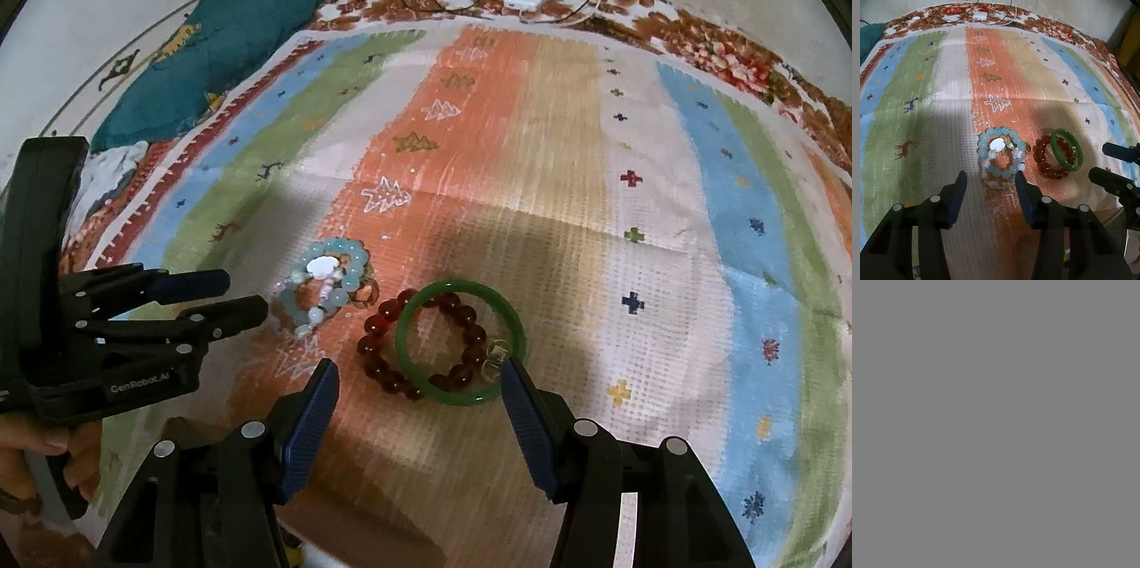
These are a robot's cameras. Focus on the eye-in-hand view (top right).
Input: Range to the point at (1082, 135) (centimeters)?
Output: Its depth is about 22 centimeters.
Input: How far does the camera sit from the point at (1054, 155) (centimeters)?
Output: Looks like 19 centimeters.
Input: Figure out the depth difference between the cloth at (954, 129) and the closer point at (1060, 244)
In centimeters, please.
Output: My estimate is 13 centimeters.
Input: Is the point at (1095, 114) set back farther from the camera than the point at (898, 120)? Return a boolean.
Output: True
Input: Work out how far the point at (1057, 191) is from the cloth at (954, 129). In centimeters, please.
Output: About 17 centimeters, straight-line.
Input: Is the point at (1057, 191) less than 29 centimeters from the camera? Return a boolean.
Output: True
